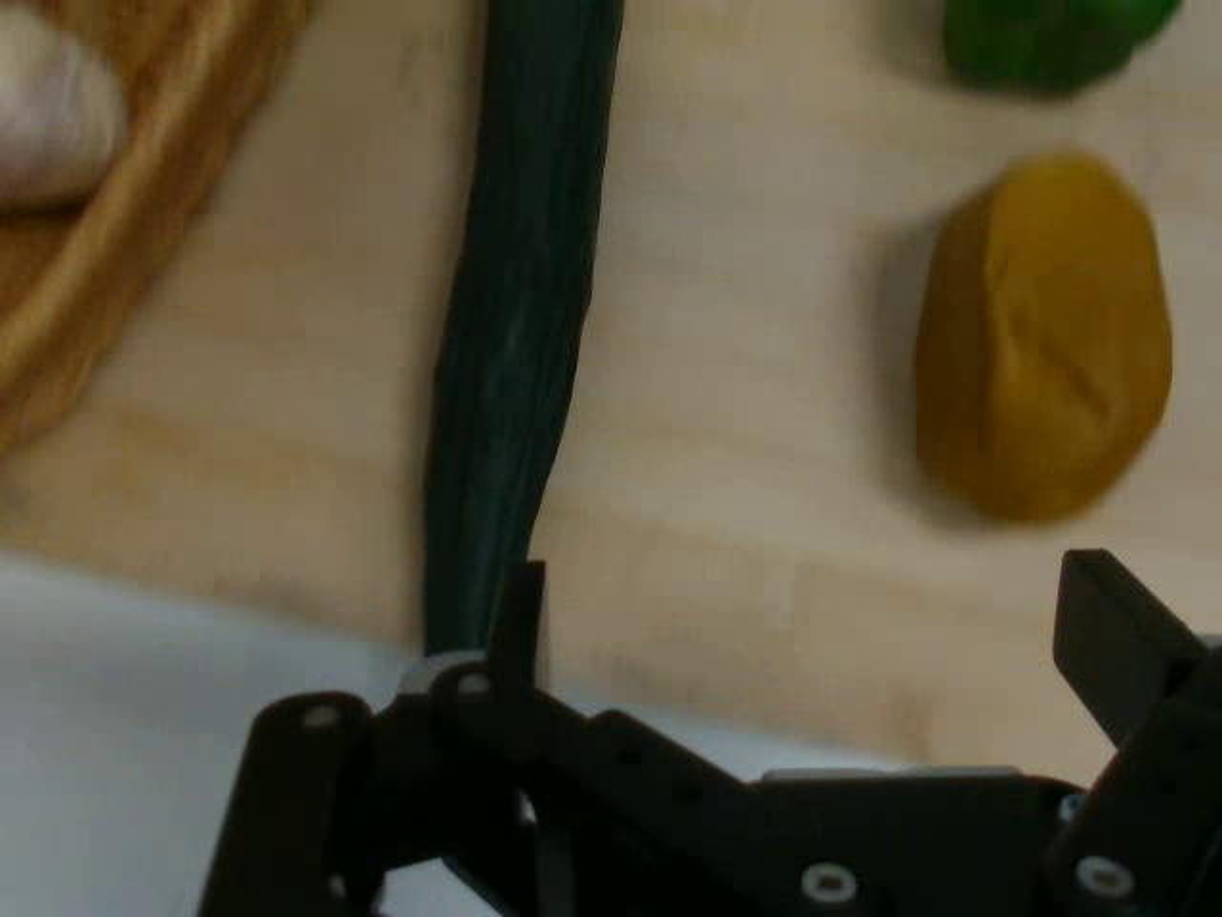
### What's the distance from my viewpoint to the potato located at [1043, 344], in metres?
The camera is 0.278 m from the potato located at [1043, 344].

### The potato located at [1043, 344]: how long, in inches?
3.7 in.

